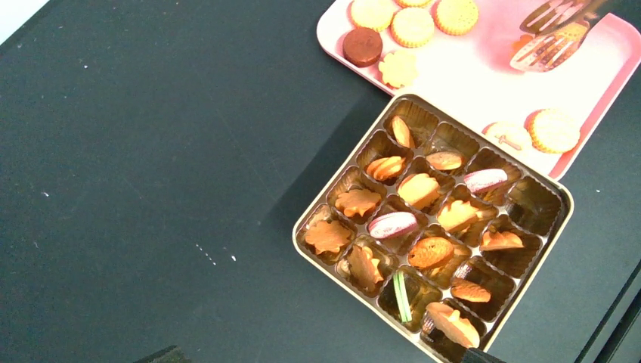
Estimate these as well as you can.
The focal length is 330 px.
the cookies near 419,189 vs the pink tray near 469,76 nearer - the cookies
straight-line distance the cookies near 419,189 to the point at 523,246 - 101 millimetres
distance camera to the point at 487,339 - 256 millimetres
